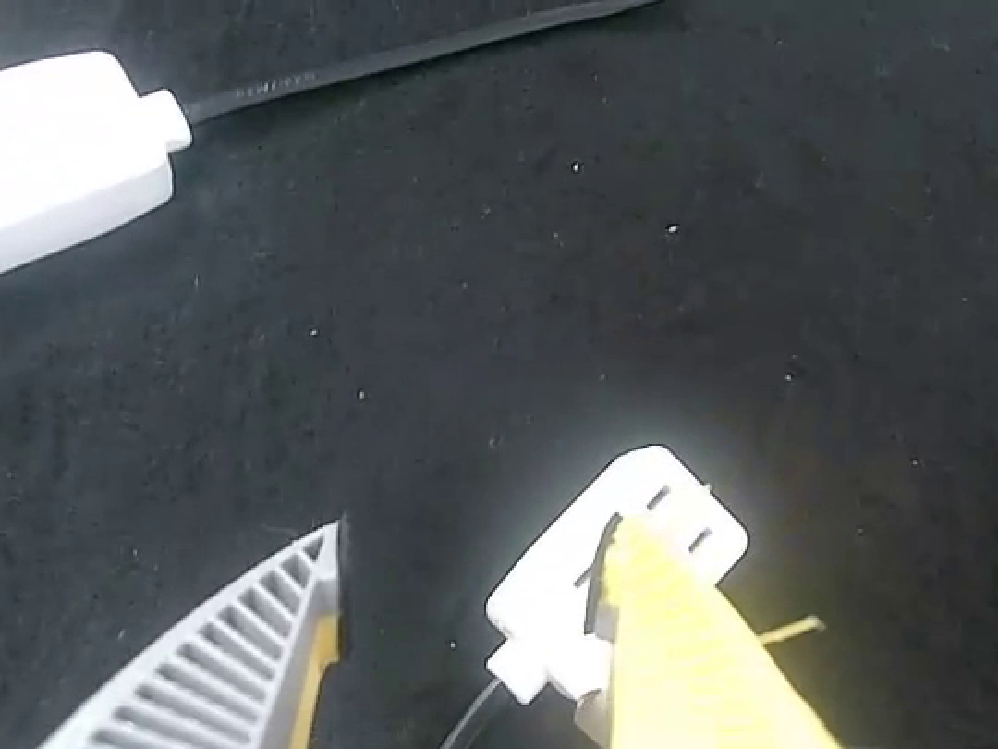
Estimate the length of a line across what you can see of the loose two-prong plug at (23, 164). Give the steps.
Physical size ≈ 4.1 cm
Edges: (16, 267), (30, 63)
Size in the image = √((30 - 16)² + (267 - 63)²) = 204 px
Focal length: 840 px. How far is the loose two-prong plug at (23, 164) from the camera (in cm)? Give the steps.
Distance = focal length · physical size / size in the image = 840 · 4.1 / 204 = 16.9 cm
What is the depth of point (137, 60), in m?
0.198
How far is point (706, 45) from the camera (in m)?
0.227
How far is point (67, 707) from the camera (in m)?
0.163
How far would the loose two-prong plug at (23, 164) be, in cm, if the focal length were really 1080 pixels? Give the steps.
Distance = focal length · physical size / size in the image = 1080 · 4.1 / 204 = 21.7 cm
